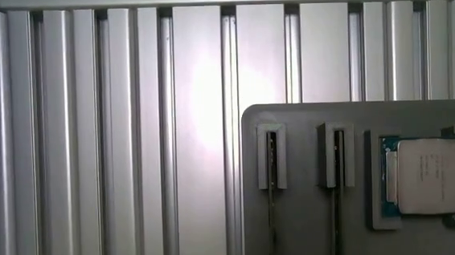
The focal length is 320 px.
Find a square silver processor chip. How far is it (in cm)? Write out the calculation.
Location: (429, 163)
Opposite edges: (430, 139), (430, 213)
Span in pixels = 213 - 139 = 74 px
Real span ≈ 4.2 cm
Depth = focal length · real span / span in pixels = 320 · 4.2 / 74 = 18.2 cm
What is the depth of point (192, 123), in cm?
19.8
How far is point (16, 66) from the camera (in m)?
0.20
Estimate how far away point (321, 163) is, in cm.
18.1
